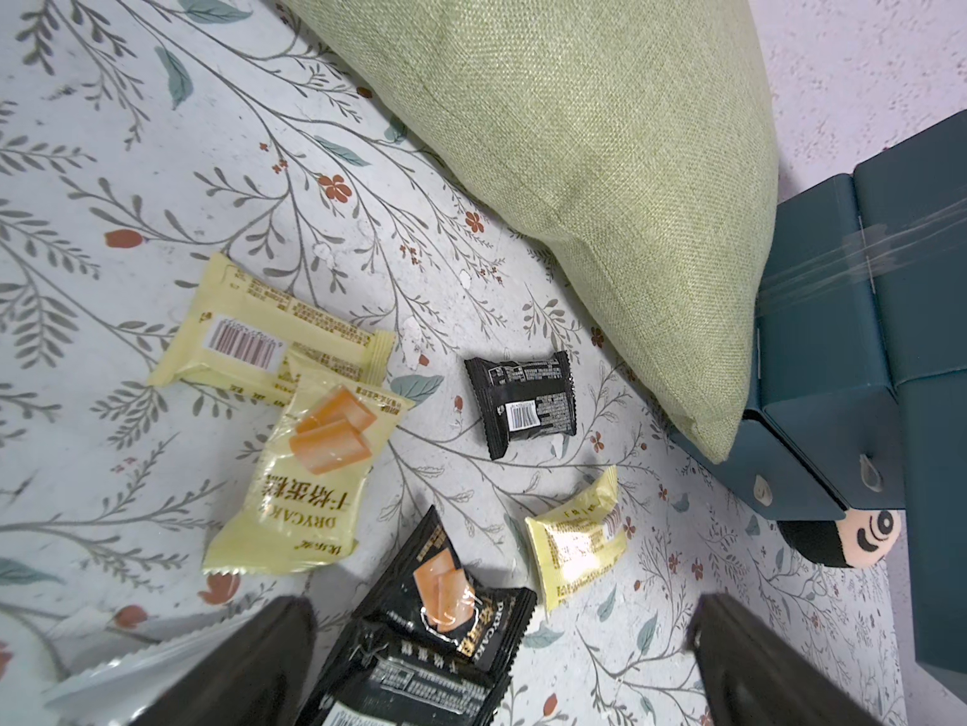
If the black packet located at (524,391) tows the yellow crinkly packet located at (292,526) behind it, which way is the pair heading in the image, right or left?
right

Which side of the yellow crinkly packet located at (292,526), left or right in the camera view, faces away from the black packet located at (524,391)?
left

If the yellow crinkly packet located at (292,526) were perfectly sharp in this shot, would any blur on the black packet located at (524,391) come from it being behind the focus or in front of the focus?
behind the focus

